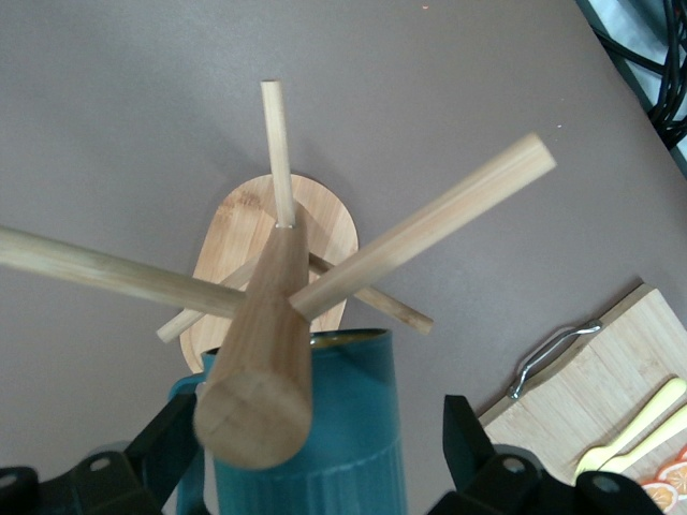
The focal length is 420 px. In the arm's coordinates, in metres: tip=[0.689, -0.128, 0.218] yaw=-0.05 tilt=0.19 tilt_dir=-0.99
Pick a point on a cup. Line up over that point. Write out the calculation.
Cup: pixel (347, 469)
Where the gripper would land: (320, 419)
Offset right in the image ≈ 0.007 m
Offset up in the image ≈ 0.004 m
Image right, in the arm's axes = (cos(yaw), sin(yaw)) = (cos(-0.05), sin(-0.05)) = (0.999, -0.050)
Image up, in the arm's axes = (-sin(yaw), cos(yaw)) = (0.050, 0.999)
Move = offset right * image right + offset up * image up = 0.007 * (0.999, -0.050) + 0.004 * (0.050, 0.999) = (0.007, 0.004) m
Target = tip + move = (0.689, -0.128) + (0.007, 0.004) = (0.696, -0.124) m
Length of the move = sqrt(0.007^2 + 0.004^2) = 0.008 m
Lined up before moving (within 0.02 m)? 0.008 < 0.02, so yes
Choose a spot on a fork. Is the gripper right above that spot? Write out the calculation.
Fork: pixel (652, 408)
Where the gripper would land: (320, 419)
Offset right in the image ≈ 0.350 m
Offset up in the image ≈ -0.159 m (measured in the arm's xy plane; from this camera angle, the point appears above the landing spot)
Image right, in the arm's axes = (cos(yaw), sin(yaw)) = (cos(-0.05), sin(-0.05)) = (0.999, -0.050)
Image up, in the arm's axes = (-sin(yaw), cos(yaw)) = (0.050, 0.999)
Move = offset right * image right + offset up * image up = 0.350 * (0.999, -0.050) + (-0.159) * (0.050, 0.999) = (0.342, -0.176) m
Target = tip + move = (0.689, -0.128) + (0.342, -0.176) = (1.031, -0.304) m
Length of the move = sqrt(0.342^2 + (-0.176)^2) = 0.385 m
Lined up (within 0.02 m)? 0.385 >= 0.02, so no
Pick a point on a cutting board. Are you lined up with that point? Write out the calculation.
Cutting board: pixel (581, 401)
Where the gripper would land: (320, 419)
Offset right in the image ≈ 0.275 m
Offset up in the image ≈ -0.148 m (measured in the arm's xy plane; from this camera angle, the point appears above the landing spot)
Image right, in the arm's axes = (cos(yaw), sin(yaw)) = (cos(-0.05), sin(-0.05)) = (0.999, -0.050)
Image up, in the arm's axes = (-sin(yaw), cos(yaw)) = (0.050, 0.999)
Move = offset right * image right + offset up * image up = 0.275 * (0.999, -0.050) + (-0.148) * (0.050, 0.999) = (0.267, -0.162) m
Target = tip + move = (0.689, -0.128) + (0.267, -0.162) = (0.956, -0.290) m
Length of the move = sqrt(0.267^2 + (-0.162)^2) = 0.312 m
Lined up (within 0.02 m)? 0.312 >= 0.02, so no
